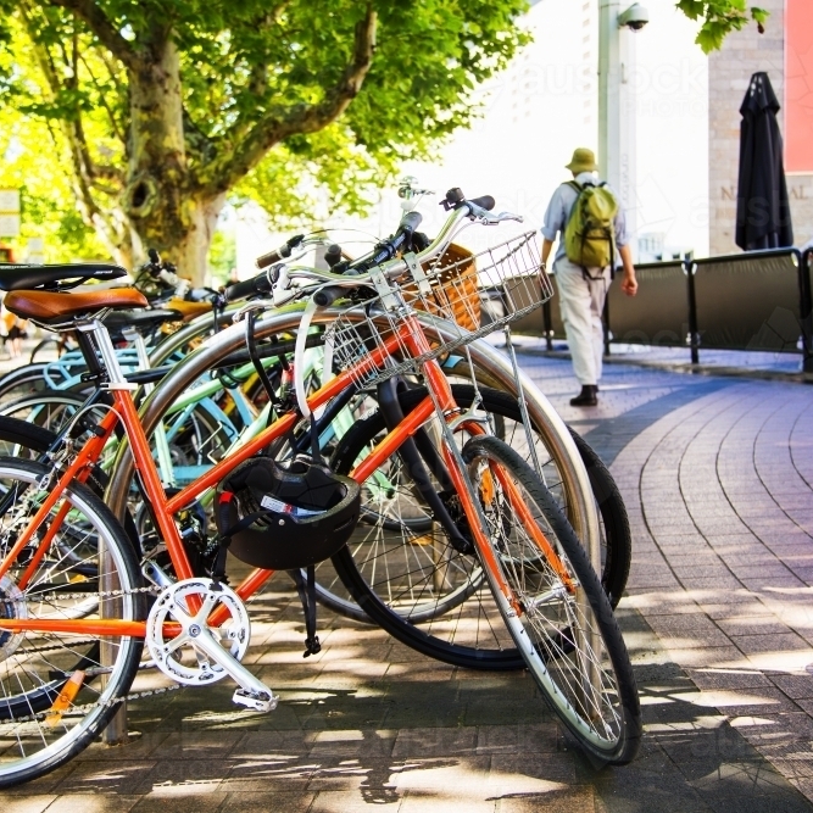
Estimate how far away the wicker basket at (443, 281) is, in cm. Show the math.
Edge pixels: (457, 244), (457, 325)
Physical span: about 20.4 cm
Apparent span = 325 - 244 = 81 px
Focal length: about 1310 px
Depth = focal length * physical span / apparent span = 1310 * 20.4 / 81 = 329.9 cm
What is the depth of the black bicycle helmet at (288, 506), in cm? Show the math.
Edge pixels: (215, 513), (360, 513)
Physical span: about 36.0 cm
Apparent span = 360 - 215 = 145 px
Depth = focal length * physical span / apparent span = 1310 * 36.0 / 145 = 325.2 cm
